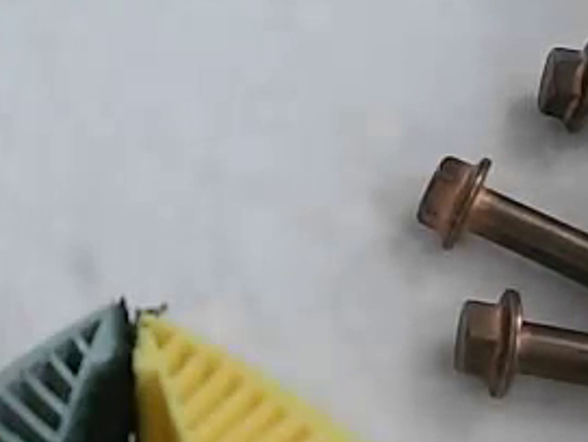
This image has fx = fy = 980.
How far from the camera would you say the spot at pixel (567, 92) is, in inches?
around 8.5 in
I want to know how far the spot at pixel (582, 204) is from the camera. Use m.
around 0.213 m
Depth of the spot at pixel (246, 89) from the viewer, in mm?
around 235 mm
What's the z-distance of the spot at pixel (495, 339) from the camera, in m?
around 0.189 m
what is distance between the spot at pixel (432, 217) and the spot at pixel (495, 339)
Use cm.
around 3.0 cm
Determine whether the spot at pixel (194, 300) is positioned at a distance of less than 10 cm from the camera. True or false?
false
